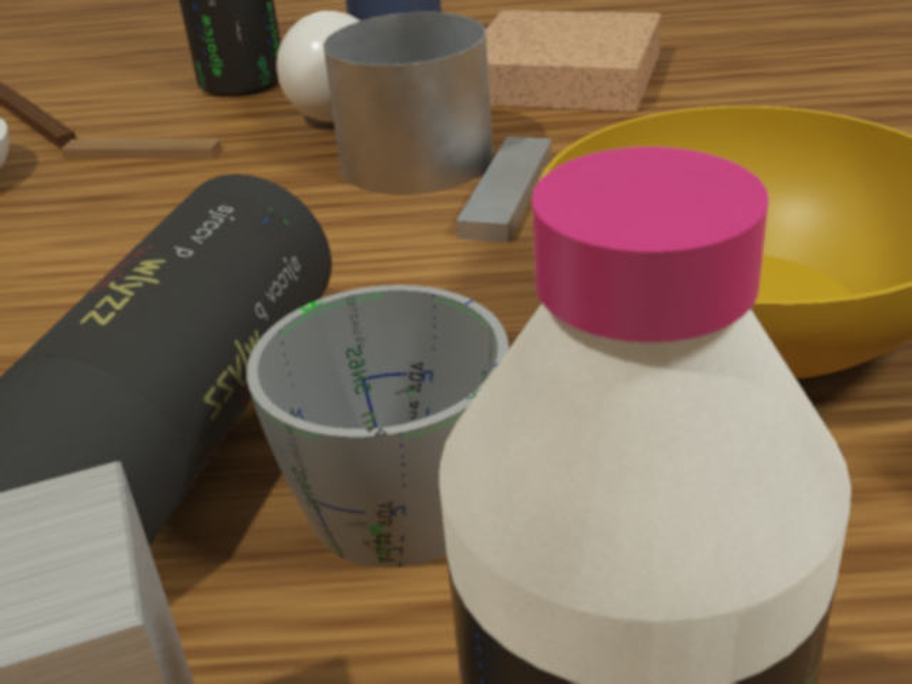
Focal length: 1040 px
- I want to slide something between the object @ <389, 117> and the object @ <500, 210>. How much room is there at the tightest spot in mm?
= 5
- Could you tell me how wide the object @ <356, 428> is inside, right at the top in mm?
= 65
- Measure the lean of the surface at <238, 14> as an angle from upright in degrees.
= 0
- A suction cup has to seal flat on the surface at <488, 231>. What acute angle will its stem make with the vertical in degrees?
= 90
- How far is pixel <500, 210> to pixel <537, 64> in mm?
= 137
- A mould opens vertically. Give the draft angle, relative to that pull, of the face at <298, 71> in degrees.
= 14
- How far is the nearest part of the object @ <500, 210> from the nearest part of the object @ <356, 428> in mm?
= 129
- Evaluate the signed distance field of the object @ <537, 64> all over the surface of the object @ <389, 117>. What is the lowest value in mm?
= 35
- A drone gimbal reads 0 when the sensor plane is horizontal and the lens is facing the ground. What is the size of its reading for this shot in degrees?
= 56
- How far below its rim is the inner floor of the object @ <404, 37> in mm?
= 58
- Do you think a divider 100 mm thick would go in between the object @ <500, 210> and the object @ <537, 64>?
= nope
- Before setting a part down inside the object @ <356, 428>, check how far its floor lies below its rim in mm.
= 49
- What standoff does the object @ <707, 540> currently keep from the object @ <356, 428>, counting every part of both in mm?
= 54
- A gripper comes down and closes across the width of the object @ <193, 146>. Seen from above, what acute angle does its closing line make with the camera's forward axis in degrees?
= 9
